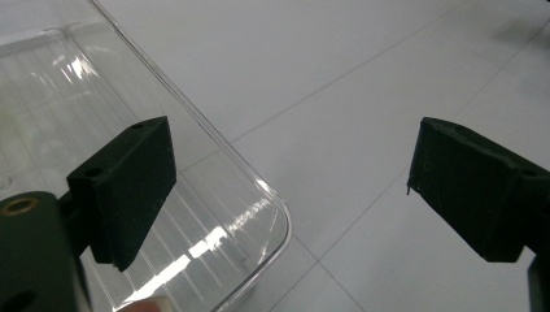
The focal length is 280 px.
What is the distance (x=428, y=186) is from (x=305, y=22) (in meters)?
0.25

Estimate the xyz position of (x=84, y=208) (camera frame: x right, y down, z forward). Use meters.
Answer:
(-0.044, 0.012, 0.064)

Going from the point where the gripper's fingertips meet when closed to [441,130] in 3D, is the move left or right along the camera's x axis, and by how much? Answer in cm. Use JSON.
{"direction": "right", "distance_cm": 4.5}

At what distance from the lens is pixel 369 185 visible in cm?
18.8

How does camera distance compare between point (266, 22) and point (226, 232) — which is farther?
point (266, 22)

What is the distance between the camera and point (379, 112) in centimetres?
23.2

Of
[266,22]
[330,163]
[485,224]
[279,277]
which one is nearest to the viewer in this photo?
[485,224]

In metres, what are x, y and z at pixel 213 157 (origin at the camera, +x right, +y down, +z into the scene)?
(-0.039, 0.001, 0.180)

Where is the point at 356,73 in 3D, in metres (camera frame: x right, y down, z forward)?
(0.074, -0.076, 0.257)

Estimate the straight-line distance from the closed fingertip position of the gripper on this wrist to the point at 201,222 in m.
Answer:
0.08

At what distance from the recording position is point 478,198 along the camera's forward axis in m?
0.07

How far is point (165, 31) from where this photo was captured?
0.25 meters

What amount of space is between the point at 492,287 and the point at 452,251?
2.7 cm

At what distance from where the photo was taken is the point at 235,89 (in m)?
0.22

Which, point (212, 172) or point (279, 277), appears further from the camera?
point (212, 172)

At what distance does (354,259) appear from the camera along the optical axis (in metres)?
0.16

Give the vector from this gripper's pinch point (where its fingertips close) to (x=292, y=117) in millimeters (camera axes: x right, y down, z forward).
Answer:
(8, -24, 104)

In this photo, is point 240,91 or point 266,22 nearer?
point 240,91

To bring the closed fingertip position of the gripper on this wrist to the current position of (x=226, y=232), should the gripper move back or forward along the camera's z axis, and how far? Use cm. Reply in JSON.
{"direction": "forward", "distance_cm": 4.6}

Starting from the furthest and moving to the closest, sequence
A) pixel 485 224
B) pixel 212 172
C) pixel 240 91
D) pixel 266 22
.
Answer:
pixel 266 22 > pixel 240 91 > pixel 212 172 > pixel 485 224

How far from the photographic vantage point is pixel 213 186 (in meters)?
0.17

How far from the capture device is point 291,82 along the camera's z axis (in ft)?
0.77

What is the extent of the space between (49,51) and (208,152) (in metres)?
0.15

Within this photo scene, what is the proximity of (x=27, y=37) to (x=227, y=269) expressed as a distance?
234mm

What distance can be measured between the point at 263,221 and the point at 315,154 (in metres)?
0.06

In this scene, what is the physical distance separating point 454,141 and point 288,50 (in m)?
0.21

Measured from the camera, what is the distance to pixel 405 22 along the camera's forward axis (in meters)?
0.33
